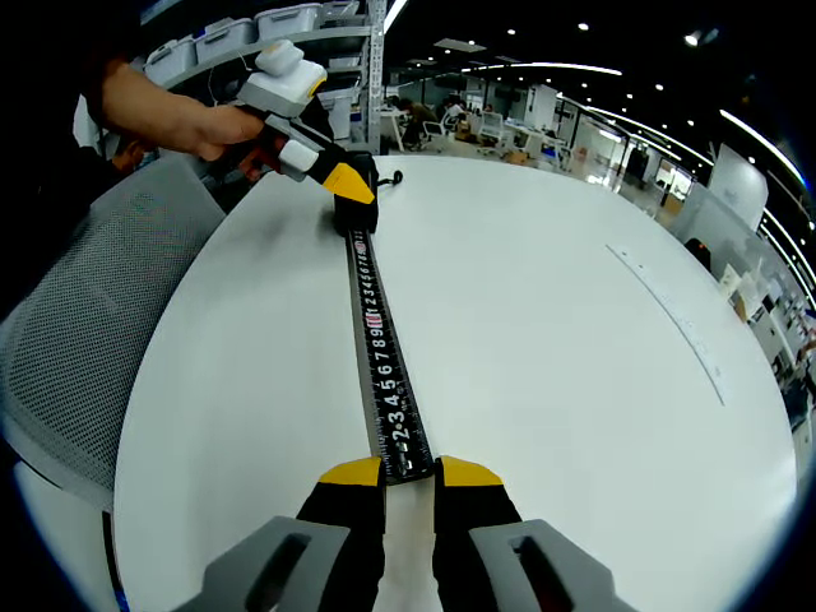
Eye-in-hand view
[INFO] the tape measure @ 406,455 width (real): 2.5 centimetres.
